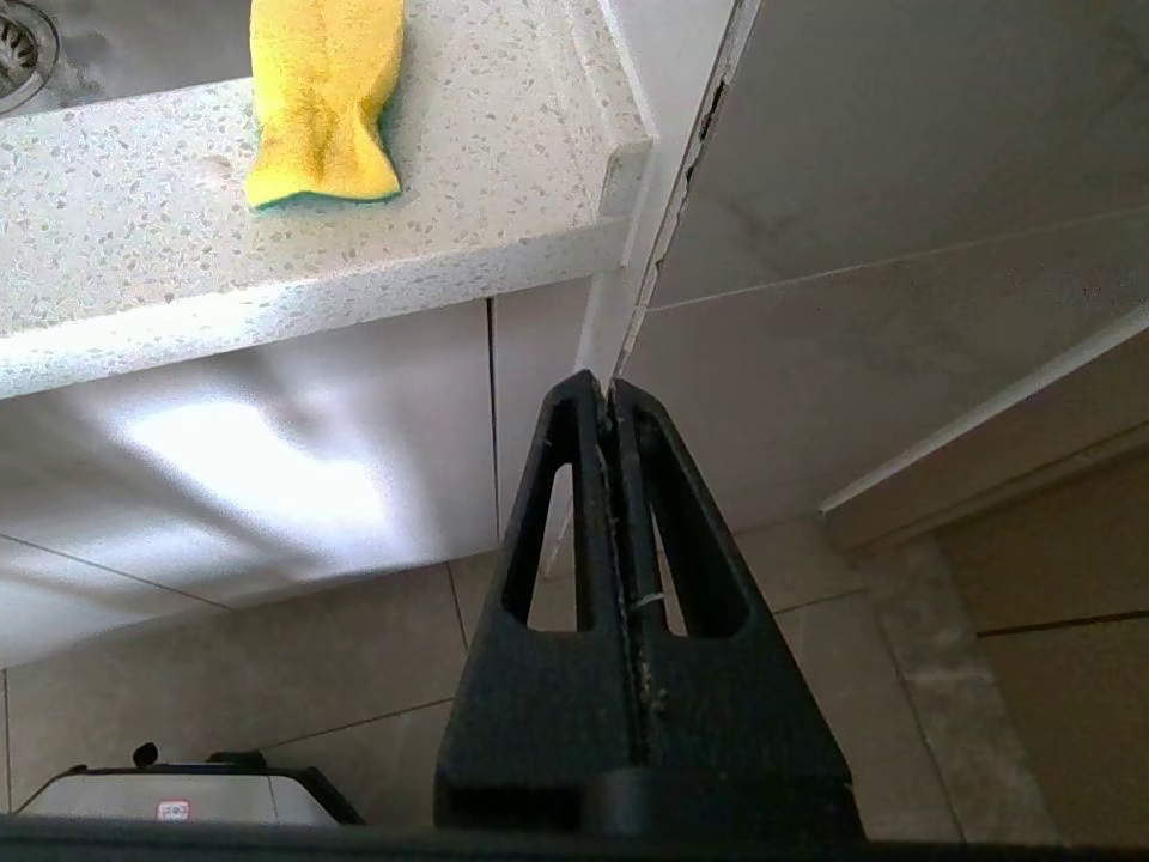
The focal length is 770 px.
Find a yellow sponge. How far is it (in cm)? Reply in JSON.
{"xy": [327, 43], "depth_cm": 30.5}
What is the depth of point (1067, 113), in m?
0.281
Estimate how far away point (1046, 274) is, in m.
0.453
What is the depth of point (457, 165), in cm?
31.2
